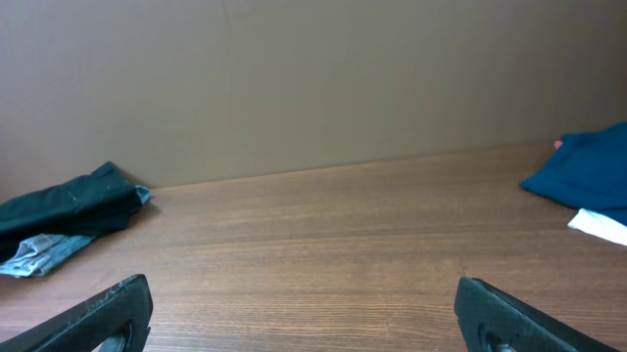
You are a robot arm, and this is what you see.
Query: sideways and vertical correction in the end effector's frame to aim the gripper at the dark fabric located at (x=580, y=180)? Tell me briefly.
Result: You'd move 318 millimetres right and 89 millimetres down.
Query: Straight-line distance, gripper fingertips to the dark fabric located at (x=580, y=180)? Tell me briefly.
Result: About 425 millimetres.
